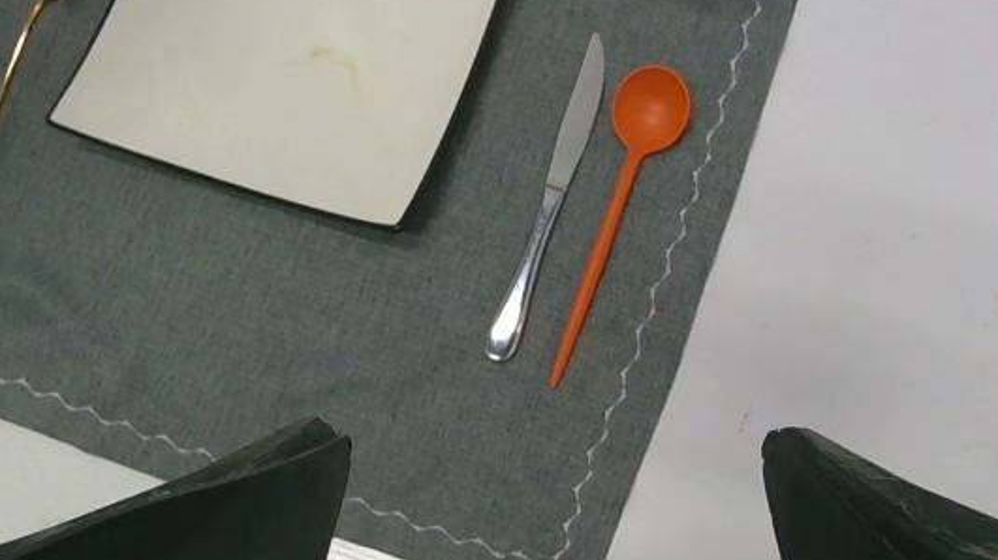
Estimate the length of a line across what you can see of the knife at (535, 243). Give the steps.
True size ≈ 18.1 cm
Opposite edges: (496, 359), (603, 48)
Size in pixels = √((603 − 496)² + (359 − 48)²) = 329 px
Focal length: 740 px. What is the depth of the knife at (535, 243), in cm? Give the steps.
Depth = focal length × true size ÷ size in pixels = 740 × 18.1 ÷ 329 = 40.7 cm
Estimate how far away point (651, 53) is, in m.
0.405
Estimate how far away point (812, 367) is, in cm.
37.8
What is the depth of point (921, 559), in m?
0.085
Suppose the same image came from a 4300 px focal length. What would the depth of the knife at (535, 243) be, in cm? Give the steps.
Depth = focal length × true size ÷ size in pixels = 4300 × 18.1 ÷ 329 = 236.6 cm
